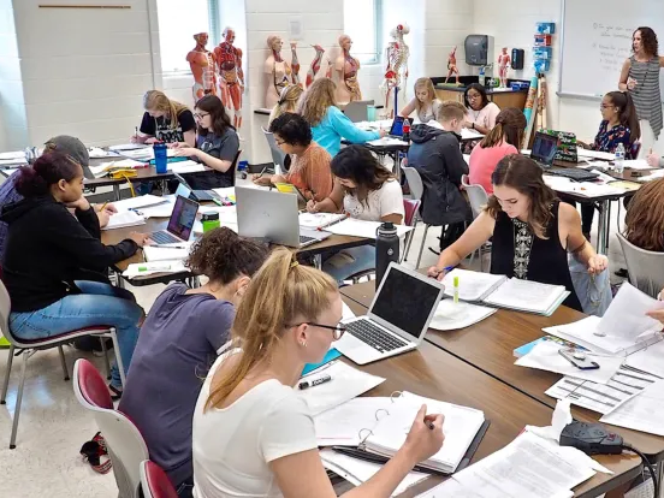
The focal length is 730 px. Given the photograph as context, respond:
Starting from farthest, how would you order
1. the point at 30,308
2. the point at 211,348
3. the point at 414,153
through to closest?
1. the point at 414,153
2. the point at 30,308
3. the point at 211,348

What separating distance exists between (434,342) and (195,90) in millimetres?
6259

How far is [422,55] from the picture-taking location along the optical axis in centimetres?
945

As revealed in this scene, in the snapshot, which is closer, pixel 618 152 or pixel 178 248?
pixel 178 248

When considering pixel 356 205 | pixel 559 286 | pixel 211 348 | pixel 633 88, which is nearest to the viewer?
pixel 211 348

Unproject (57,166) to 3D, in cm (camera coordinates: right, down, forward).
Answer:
(-115, -34, 310)

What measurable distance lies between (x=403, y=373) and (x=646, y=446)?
2.18ft

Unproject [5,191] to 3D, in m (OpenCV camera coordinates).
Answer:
(-1.52, -0.27, 3.45)

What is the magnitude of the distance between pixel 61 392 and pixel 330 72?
19.6 feet

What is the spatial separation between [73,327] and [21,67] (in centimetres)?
442

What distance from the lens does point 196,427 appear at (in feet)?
4.93

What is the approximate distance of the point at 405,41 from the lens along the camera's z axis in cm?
960

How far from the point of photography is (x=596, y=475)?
1.56m

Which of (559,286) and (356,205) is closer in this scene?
(559,286)

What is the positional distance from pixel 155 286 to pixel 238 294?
2.98m

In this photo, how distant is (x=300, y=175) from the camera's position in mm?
4244

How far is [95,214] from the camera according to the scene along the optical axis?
3623 mm

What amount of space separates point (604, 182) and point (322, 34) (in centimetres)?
486

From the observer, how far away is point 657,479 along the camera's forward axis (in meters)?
1.85

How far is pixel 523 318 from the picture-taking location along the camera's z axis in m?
2.42

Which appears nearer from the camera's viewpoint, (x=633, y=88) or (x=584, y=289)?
(x=584, y=289)

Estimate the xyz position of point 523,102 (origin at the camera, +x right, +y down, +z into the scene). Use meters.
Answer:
(2.34, -1.78, 8.87)

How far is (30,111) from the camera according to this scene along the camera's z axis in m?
6.82
